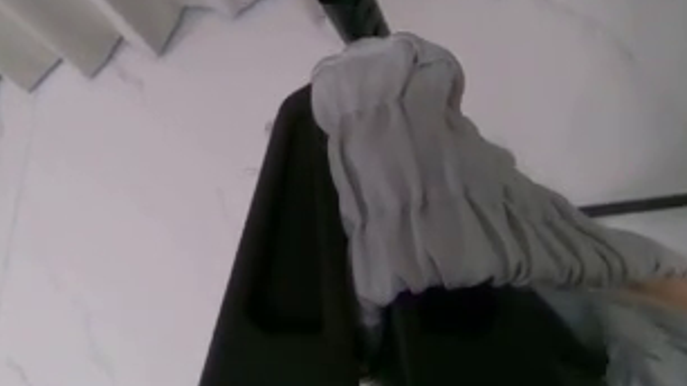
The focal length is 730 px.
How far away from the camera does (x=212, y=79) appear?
1.507 metres

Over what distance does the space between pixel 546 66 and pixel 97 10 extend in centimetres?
92.9

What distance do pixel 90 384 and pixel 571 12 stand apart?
1.096 m

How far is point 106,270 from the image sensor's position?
4.614 ft

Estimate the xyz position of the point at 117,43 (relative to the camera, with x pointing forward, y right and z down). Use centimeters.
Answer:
(162.0, -52.4, -34.5)

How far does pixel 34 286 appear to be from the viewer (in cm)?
143.8

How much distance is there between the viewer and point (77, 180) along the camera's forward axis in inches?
59.48

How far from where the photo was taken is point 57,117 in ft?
5.257

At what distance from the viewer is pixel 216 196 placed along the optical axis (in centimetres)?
139.5

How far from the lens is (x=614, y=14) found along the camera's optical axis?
1287 mm

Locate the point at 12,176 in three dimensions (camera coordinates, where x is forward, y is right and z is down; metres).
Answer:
(1.570, -0.744, -0.037)

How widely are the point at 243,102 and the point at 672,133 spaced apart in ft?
2.546

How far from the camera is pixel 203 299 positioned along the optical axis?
4.286 ft

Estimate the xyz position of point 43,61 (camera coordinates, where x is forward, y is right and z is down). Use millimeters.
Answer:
(1629, -705, -307)

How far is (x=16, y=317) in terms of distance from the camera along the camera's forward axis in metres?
1.420

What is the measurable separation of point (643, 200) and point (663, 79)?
21.7 cm

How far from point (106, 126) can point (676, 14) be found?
3.706ft
